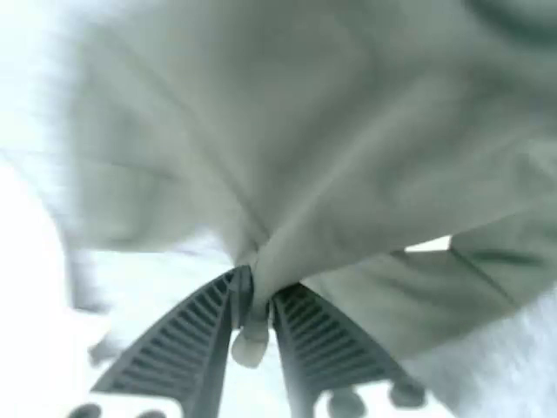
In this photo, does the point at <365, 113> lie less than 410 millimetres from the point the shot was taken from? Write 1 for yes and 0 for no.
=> 1
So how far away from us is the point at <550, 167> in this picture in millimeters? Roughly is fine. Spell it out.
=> One hundred sixty-one millimetres.
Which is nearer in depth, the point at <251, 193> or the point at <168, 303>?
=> The point at <251, 193>.
